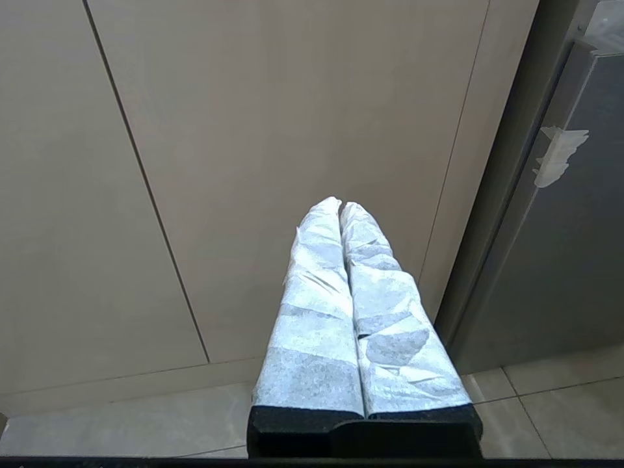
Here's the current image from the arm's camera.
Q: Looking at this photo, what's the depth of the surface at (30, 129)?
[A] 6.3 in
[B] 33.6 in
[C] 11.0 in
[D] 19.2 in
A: [D] 19.2 in
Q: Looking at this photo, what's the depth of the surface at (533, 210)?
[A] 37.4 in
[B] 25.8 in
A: [B] 25.8 in
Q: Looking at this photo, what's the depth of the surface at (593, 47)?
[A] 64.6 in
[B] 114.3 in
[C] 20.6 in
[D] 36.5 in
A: [C] 20.6 in
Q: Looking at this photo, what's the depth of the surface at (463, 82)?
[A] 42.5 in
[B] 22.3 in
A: [B] 22.3 in
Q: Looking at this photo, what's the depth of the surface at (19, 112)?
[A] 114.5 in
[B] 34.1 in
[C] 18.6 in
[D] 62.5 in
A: [C] 18.6 in
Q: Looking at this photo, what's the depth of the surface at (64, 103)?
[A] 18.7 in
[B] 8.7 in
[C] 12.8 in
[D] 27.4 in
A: [A] 18.7 in
